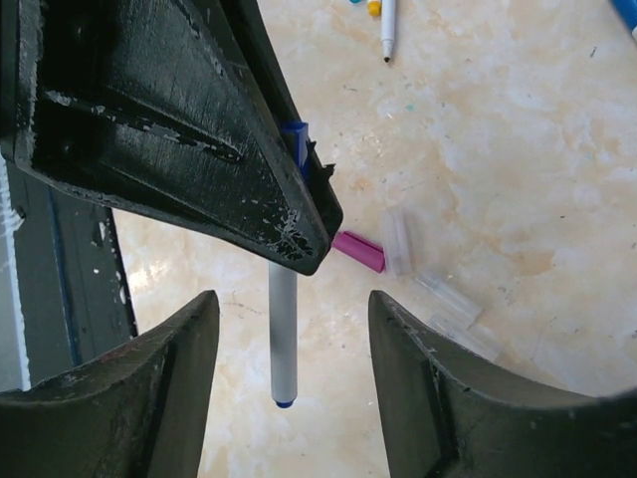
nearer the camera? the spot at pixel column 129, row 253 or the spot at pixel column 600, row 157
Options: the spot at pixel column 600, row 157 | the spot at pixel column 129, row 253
the spot at pixel column 600, row 157
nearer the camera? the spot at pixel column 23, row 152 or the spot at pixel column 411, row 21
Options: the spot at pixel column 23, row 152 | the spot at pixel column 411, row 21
the spot at pixel column 23, row 152
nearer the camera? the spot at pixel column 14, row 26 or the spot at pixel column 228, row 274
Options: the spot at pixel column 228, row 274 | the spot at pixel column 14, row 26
the spot at pixel column 14, row 26
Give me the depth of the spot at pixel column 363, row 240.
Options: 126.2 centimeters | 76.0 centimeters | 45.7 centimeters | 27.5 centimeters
27.5 centimeters
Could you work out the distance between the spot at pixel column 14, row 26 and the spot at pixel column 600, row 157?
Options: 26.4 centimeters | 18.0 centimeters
26.4 centimeters
